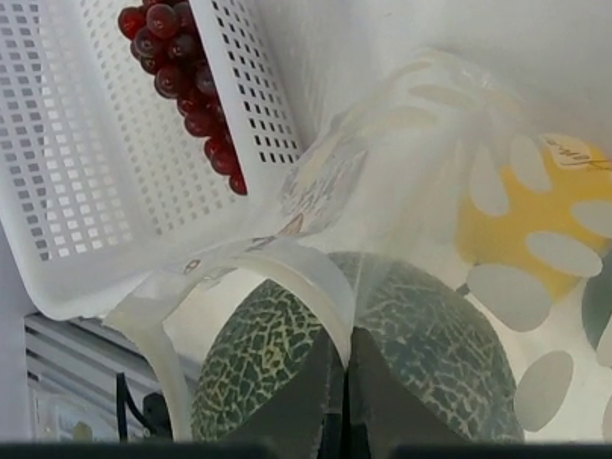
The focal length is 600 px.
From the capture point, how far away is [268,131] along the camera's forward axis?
0.373 m

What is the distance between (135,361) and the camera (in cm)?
59.3

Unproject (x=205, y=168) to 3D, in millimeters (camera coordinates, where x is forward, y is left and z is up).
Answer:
(490, 80, 48)

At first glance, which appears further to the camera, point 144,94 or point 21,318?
point 21,318

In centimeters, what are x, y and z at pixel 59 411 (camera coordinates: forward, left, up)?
(68.8, 28.1, -20.9)

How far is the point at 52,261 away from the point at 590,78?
1.348 feet

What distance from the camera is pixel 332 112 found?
414 mm

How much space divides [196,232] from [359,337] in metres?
0.392

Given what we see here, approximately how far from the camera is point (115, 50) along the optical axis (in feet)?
1.732

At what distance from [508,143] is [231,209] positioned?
234mm

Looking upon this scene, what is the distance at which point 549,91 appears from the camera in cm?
33.0

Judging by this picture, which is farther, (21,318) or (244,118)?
(21,318)

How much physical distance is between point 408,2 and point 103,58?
0.292 meters

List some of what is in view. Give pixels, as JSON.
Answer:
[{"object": "netted melon", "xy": [446, 341]}, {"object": "yellow ball", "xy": [529, 205]}]

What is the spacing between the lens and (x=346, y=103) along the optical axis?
16.04 inches

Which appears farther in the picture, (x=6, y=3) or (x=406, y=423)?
(x=6, y=3)

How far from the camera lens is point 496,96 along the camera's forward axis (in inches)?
13.41

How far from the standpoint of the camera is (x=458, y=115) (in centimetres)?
33.1
